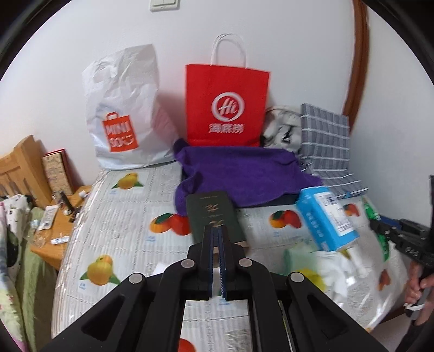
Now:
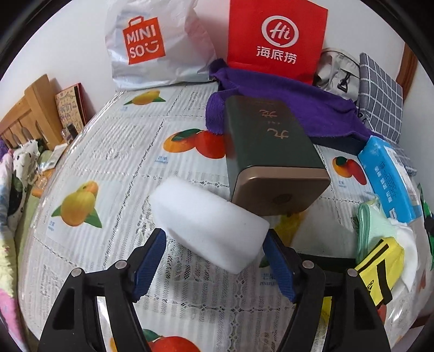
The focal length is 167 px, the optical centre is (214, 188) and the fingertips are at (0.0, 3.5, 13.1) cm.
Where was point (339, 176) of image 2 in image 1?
[274, 229]
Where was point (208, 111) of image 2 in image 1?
[176, 201]
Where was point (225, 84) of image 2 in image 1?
[186, 169]
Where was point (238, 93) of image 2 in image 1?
[195, 178]
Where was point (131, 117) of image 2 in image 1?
[120, 202]
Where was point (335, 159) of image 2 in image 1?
[272, 215]
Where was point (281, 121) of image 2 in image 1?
[220, 212]
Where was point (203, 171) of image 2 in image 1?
[178, 245]
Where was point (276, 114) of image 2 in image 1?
[217, 206]
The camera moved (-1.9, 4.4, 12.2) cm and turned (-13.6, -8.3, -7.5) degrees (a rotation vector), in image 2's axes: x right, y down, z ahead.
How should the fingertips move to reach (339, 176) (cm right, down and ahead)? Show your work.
Match in image 1: (274, 229)
Lens distortion: too large to triangulate
Depth: about 19.2 cm
Right of the camera: about 18.2 cm
Down from the camera: about -1.6 cm
From the fingertips = (right, down, depth) - fingertips = (18.2, -1.6, 19.2) - (0.0, 3.5, 13.1) = (18.2, -5.1, 6.1) cm
Is that point where the fingertips would close? no
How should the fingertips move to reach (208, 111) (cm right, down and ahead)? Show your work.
Match in image 1: (176, 201)
Lens distortion: too large to triangulate
Depth: about 20.4 cm
Right of the camera: about -0.7 cm
Down from the camera: about -10.1 cm
From the fingertips = (right, down, depth) - fingertips = (-0.7, -10.1, 20.4) - (0.0, 3.5, 13.1) = (-0.7, -13.6, 7.3) cm
Is that point where the fingertips would close? no
